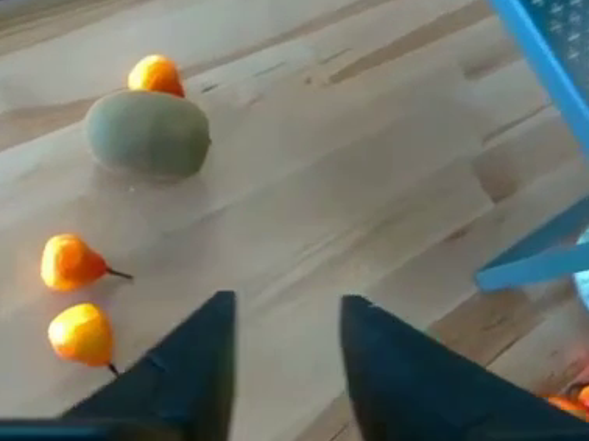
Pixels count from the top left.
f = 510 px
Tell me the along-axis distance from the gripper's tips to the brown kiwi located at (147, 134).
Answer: 0.178 metres.
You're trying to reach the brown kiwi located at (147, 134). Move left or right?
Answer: Left.
